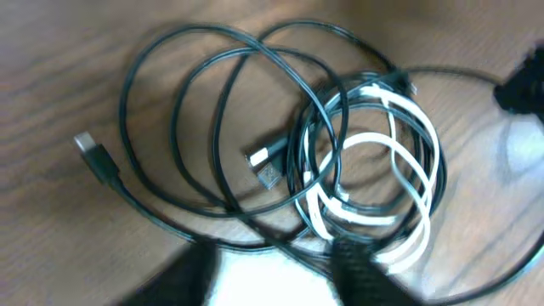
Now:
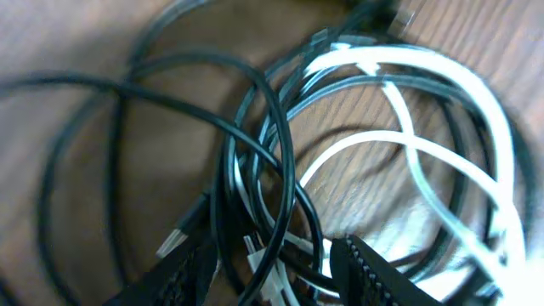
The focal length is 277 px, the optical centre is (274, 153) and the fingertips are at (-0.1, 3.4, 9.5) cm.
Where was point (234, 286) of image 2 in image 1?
[289, 190]
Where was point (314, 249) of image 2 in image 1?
[333, 182]
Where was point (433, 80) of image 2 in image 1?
[415, 121]
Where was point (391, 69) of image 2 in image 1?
[395, 106]
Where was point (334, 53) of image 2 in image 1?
[372, 87]
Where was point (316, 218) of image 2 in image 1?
[339, 171]
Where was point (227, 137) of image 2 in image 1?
[308, 109]
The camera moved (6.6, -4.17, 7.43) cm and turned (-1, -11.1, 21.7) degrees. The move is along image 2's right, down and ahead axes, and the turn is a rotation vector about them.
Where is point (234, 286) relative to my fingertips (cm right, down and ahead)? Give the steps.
Match in image 1: (289, 190)
Lens distortion: small
Without the rotation = (289, 190) rotated by (1, 11.1, -21.7) degrees = (355, 168)
Parallax in x = 355 - 234 = 121 px
Pixels from centre = 355 - 274 = 81 px
Depth = (focal length * move right - pixels from centre * move ahead) / parallax = (277 * 6.6 - 81 * 7.43) / 121 = (1828.2 - 601.83) / 121 = 1226.37 / 121 = 10.1 cm
Right of the camera = (x - centre x) * depth / focal length = (234 - 274) * 10.1 / 277 = -1.5 cm
Down from the camera = (y - centre y) * depth / focal length = (286 - 153) * 10.1 / 277 = 4.8 cm
Offset = (right, down, depth) - fingertips = (-1.5, 4.8, 10.1) - (-0.1, 3.4, 9.5) = (-1.4, 1.4, 0.6) cm
Between the fingers? maybe
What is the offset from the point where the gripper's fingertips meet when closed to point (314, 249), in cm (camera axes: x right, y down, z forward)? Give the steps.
Match in image 1: (333, 182)
Lens distortion: small
Without the rotation = (333, 182) rotated by (1, 11.1, -21.7) degrees = (397, 143)
Parallax in y = 143 - 249 = -106 px
Pixels from centre = 143 - 153 = -10 px
Depth = (focal length * move down - pixels from centre * move ahead) / parallax = (277 * (-4.17) - (-10) * 7.43) / (-106) = (-1155.09 - (-74.3)) / (-106) = -1080.79 / (-106) = 10.2 cm
Right of the camera = (x - centre x) * depth / focal length = (314 - 274) * 10.2 / 277 = 1.5 cm
Down from the camera = (y - centre y) * depth / focal length = (249 - 153) * 10.2 / 277 = 3.5 cm
Offset = (right, down, depth) - fingertips = (1.5, 3.5, 10.2) - (-0.1, 3.4, 9.5) = (1.6, 0.1, 0.7) cm
Between the fingers? maybe
